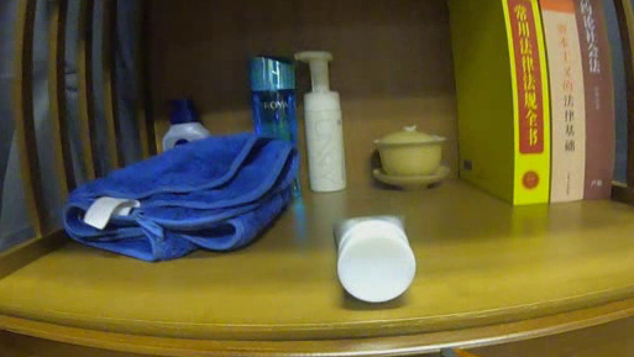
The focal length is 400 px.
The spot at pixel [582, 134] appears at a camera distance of 31.7 cm.
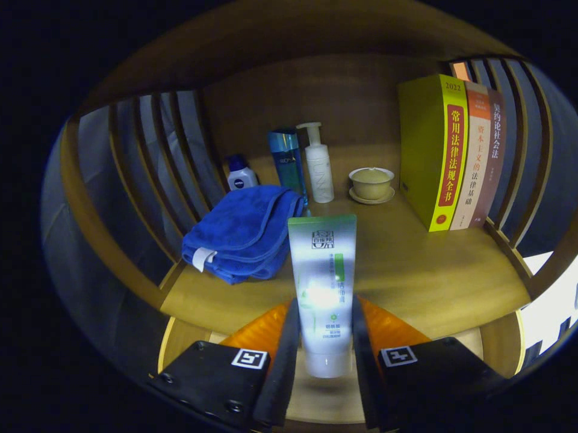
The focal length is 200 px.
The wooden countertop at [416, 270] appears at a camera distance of 19.7 cm.
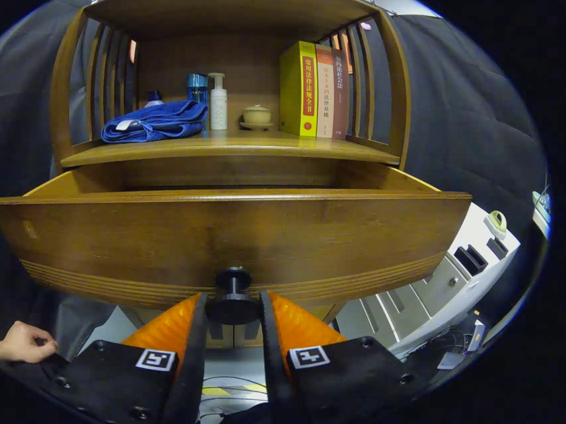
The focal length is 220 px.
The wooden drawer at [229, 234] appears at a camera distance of 13.7 cm.
